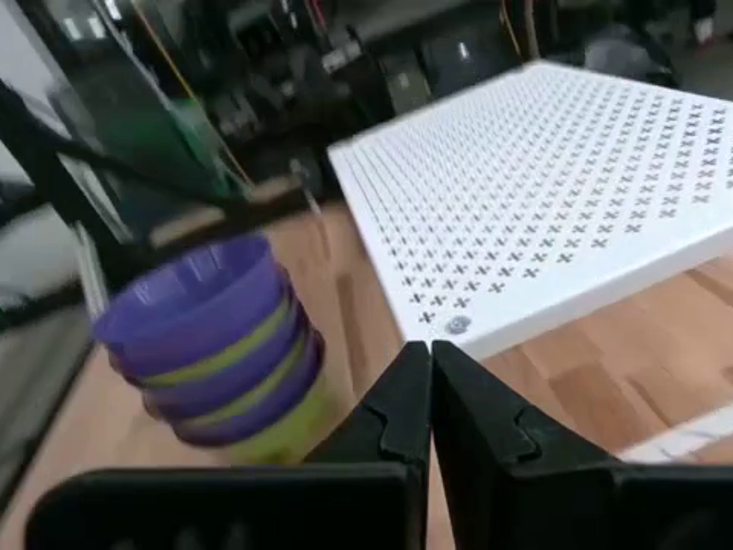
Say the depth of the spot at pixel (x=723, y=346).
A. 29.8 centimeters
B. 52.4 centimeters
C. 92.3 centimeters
A
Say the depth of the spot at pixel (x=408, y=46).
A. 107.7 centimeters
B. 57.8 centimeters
A
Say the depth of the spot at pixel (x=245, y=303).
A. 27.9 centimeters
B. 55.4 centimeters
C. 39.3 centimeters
A
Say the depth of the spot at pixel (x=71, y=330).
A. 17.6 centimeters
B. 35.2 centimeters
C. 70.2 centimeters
C
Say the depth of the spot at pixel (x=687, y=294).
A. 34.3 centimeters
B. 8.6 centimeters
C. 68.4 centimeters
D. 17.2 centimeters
A
